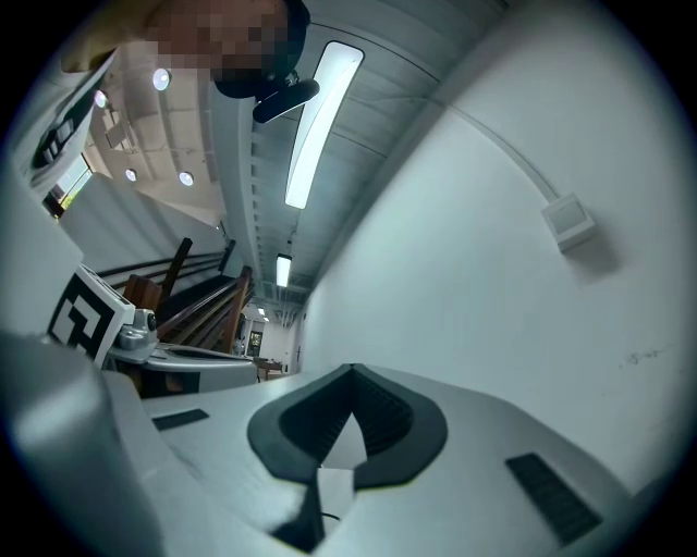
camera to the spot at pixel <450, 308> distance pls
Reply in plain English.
The spot at pixel <450, 308> sits about 42.6 centimetres away.

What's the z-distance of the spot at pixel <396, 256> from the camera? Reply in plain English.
Estimated at 75.2 centimetres.

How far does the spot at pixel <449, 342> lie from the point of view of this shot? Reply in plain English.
Looks like 40.1 centimetres.

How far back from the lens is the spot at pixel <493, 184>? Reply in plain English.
I'd estimate 33.4 centimetres.

